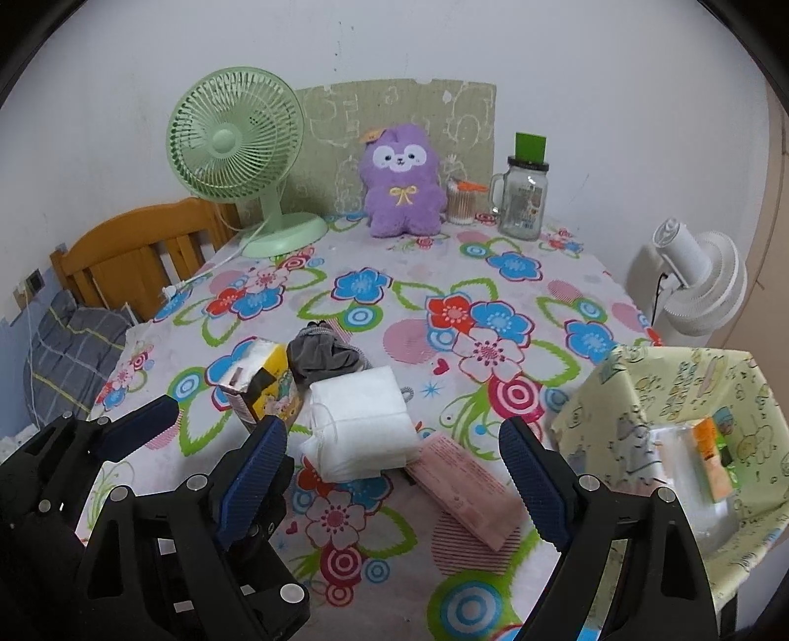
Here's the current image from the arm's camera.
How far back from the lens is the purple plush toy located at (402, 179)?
17.6 in from the camera.
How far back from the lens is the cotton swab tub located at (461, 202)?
19.8 in from the camera.
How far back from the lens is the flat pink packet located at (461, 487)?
7.0 in from the camera.
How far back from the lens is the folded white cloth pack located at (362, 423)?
7.8 in from the camera.
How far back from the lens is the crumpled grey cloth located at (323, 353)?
9.7 in from the camera.
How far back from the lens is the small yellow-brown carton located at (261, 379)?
7.2 in from the camera.
